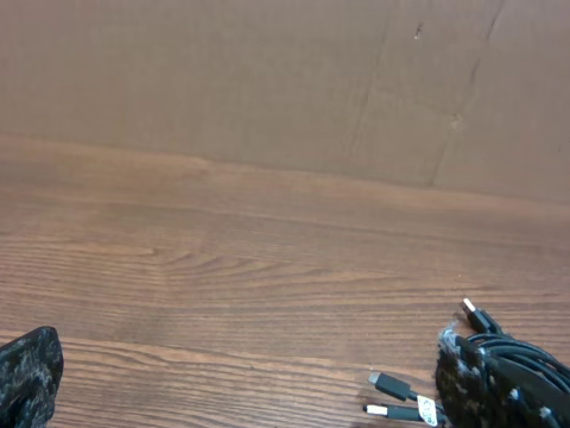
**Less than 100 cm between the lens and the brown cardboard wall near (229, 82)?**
yes

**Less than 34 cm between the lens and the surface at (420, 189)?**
no

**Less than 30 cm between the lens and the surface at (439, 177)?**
no

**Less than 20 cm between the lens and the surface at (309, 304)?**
no

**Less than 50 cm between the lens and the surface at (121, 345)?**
yes

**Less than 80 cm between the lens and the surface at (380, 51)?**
yes

